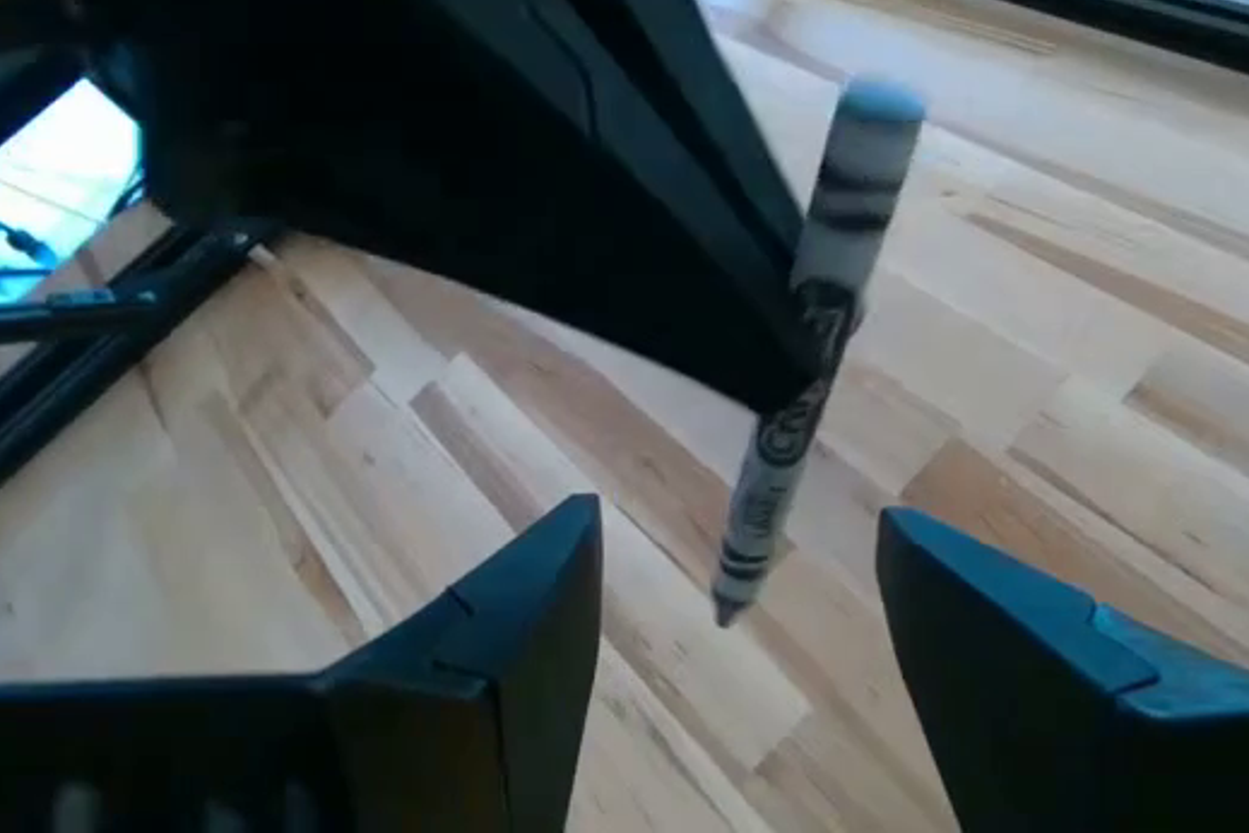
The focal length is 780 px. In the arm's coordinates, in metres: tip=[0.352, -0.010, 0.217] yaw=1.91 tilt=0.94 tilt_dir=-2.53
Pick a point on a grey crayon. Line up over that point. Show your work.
Grey crayon: pixel (877, 121)
Going straight down, the gripper lands at: (925, 733)
Error right in the image ≈ 0.025 m (measured parallel to the ground, though from here the point appears left of the landing spot)
Error up in the image ≈ 0.021 m
Image right, in the arm's axes = (cos(yaw), sin(yaw)) = (cos(1.91), sin(1.91)) = (-0.333, 0.943)
Image up, in the arm's axes = (-sin(yaw), cos(yaw)) = (-0.943, -0.333)
Move = error right × image right + error up × image up = 0.025 × (-0.333, 0.943) + 0.021 × (-0.943, -0.333) = (-0.028, 0.017) m
Goal = tip + move = (0.352, -0.010) + (-0.028, 0.017) = (0.324, 0.007) m
Length of the move = √((-0.028)² + 0.017²) = 0.033 m
Already lined up (within 0.02 m)? 0.033 ≥ 0.02, so no
